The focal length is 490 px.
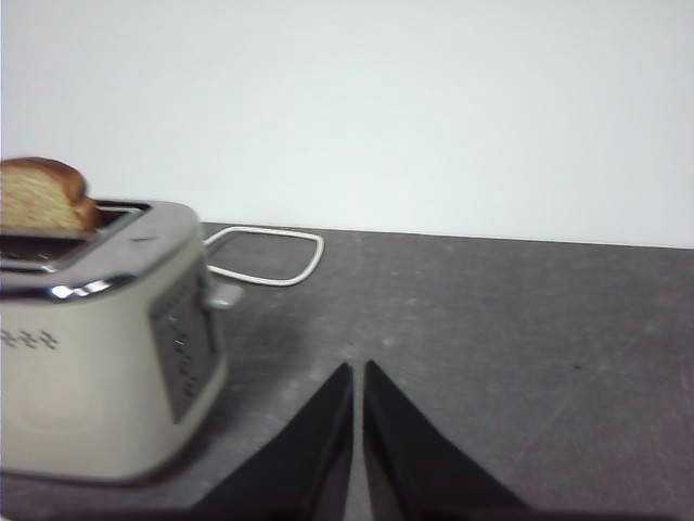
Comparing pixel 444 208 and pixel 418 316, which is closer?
pixel 418 316

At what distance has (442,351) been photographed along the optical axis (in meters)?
0.51

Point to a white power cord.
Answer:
(285, 283)

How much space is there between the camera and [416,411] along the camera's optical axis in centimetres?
9.2

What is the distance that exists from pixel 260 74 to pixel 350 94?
132 mm

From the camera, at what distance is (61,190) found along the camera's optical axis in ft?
1.20

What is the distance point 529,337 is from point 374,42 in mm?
420

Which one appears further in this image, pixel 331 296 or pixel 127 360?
pixel 331 296

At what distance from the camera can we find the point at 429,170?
2.339ft

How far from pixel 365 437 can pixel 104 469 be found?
1.047ft

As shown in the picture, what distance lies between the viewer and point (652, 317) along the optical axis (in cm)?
55.1

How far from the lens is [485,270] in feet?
2.15

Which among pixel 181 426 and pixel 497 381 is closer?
pixel 181 426

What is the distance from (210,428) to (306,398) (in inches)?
3.38

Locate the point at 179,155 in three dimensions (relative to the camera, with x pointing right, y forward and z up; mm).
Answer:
(-280, 780, 164)

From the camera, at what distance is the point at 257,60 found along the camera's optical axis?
68.6 cm

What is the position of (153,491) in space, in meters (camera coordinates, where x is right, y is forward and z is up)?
(-0.152, 0.369, -0.174)

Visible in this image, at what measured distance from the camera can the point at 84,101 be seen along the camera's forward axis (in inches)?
30.18
